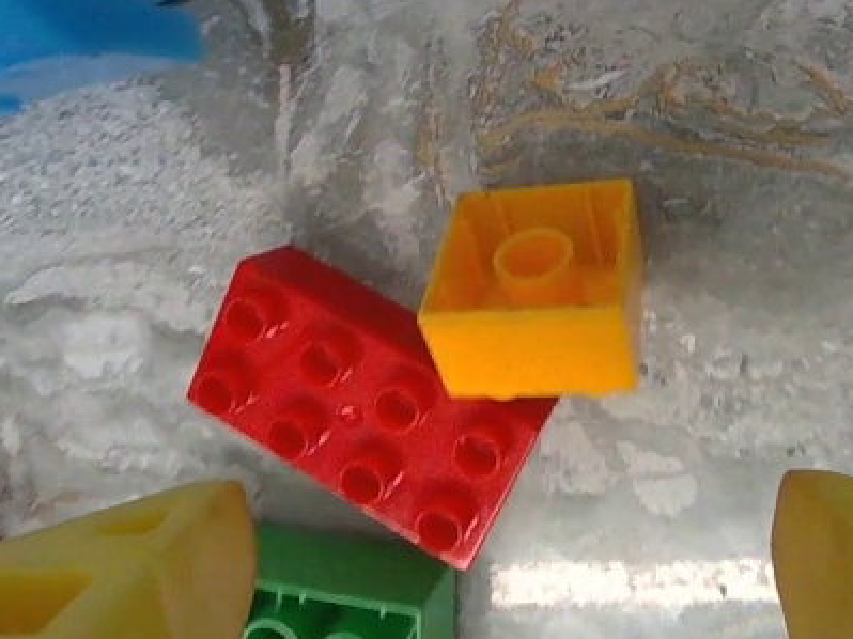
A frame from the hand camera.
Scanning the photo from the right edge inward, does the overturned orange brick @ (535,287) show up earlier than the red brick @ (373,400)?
yes

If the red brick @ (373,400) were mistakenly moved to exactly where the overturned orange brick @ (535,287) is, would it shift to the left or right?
right

